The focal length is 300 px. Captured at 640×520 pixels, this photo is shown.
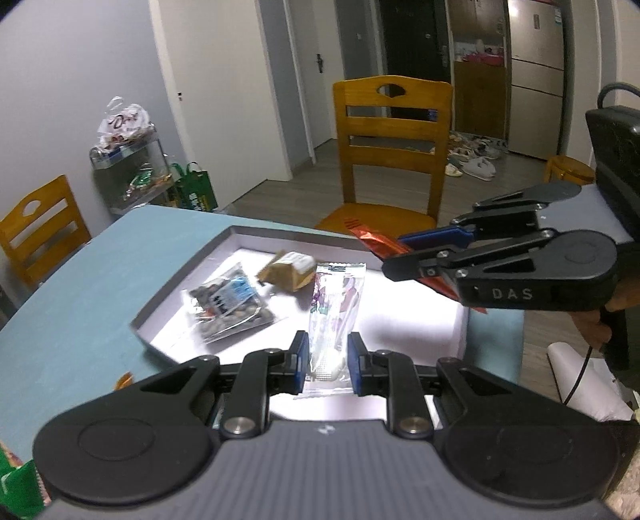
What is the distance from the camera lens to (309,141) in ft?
9.252

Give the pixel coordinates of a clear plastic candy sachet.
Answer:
[335,316]

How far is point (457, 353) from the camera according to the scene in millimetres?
231

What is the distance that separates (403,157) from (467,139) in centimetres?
251.7

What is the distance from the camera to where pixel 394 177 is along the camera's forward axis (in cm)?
239.4

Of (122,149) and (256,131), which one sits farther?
(256,131)

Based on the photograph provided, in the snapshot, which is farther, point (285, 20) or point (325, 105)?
point (325, 105)

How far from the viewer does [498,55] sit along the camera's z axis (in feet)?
7.405

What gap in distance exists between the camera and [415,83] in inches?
33.51

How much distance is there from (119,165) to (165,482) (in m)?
1.621

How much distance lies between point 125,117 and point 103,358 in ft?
4.246

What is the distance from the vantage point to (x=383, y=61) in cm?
328.2

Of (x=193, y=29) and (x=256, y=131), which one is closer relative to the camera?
(x=193, y=29)

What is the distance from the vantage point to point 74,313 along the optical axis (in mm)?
366

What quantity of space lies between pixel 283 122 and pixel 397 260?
253.0 cm

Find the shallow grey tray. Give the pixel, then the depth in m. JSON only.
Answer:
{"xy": [188, 272], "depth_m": 0.355}

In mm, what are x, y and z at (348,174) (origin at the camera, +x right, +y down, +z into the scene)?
(98, -350, 1113)

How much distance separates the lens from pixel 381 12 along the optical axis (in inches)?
110.40

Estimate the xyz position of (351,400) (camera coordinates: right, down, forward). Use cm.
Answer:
(2.2, 10.8, 22.1)
